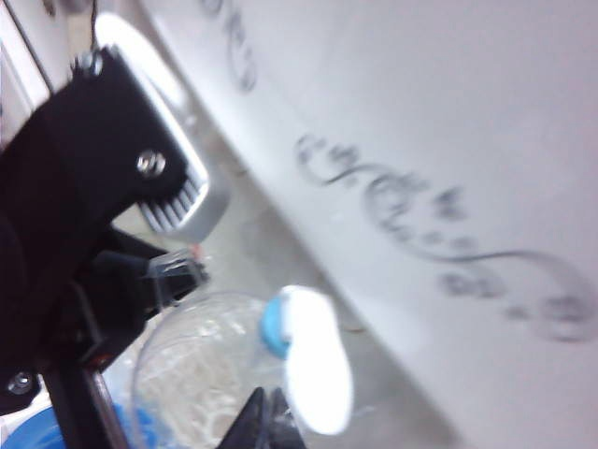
I need to line up with the white vertical switch at column 317, row 361. How far sideways? Reply in plain English.
For the white vertical switch at column 317, row 361: 12 mm to the right.

How far is it, along the gripper's heading, from the fingertips to the white vertical switch at column 317, row 361? Reply in plain English.
28 mm or so.

